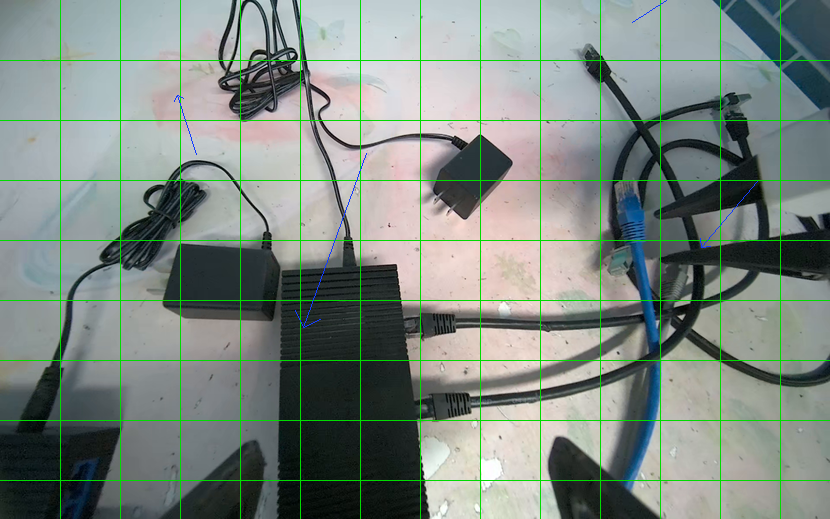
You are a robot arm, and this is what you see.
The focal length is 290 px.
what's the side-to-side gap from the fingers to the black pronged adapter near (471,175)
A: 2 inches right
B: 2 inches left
A
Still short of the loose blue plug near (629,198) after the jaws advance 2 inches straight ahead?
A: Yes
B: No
A
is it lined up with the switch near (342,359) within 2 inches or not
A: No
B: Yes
B
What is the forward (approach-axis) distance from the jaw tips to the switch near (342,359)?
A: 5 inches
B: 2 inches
B
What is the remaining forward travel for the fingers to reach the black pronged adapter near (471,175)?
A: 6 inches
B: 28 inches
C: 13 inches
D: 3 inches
A
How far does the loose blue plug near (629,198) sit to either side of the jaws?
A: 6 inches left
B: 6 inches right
B
